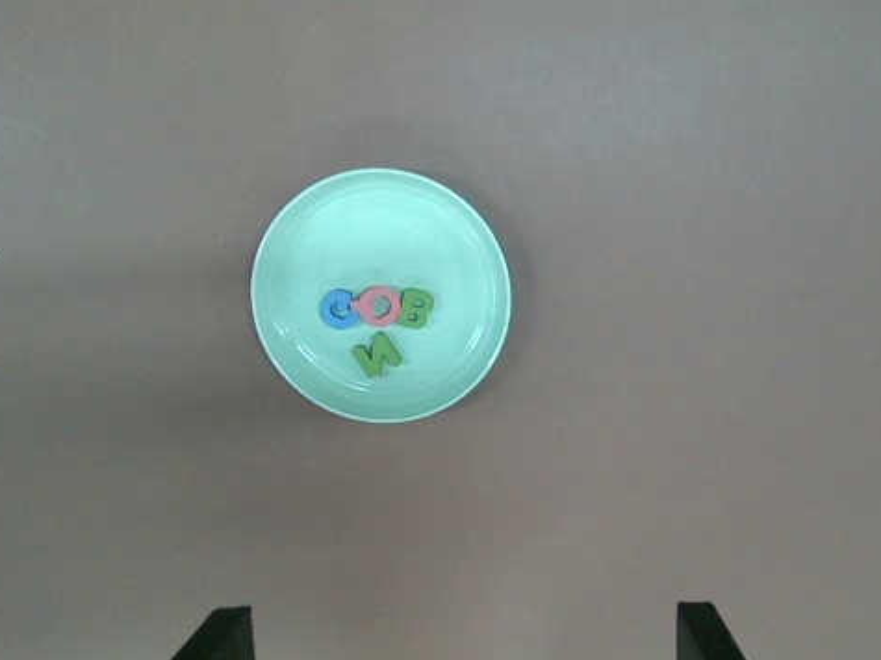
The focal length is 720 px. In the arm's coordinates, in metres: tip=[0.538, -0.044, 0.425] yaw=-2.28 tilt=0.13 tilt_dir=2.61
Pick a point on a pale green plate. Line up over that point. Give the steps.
Pale green plate: pixel (379, 214)
Going straight down, the gripper lands at: (480, 302)
Offset right in the picture ≈ -0.077 m
Offset up in the picture ≈ 0.071 m
Picture right, in the arm's axes = (cos(yaw), sin(yaw)) = (cos(-2.28), sin(-2.28)) = (-0.651, -0.759)
Picture up, in the arm's axes = (-sin(yaw), cos(yaw)) = (0.759, -0.651)
Move = offset right × picture right + offset up × picture up = -0.077 × (-0.651, -0.759) + 0.071 × (0.759, -0.651) = (0.104, 0.012) m
Goal = tip + move = (0.538, -0.044) + (0.104, 0.012) = (0.642, -0.032) m
Length of the move = √(0.104² + 0.012²) = 0.105 m
Lined up before the move (within 0.02 m)? 0.105 ≥ 0.02, so no
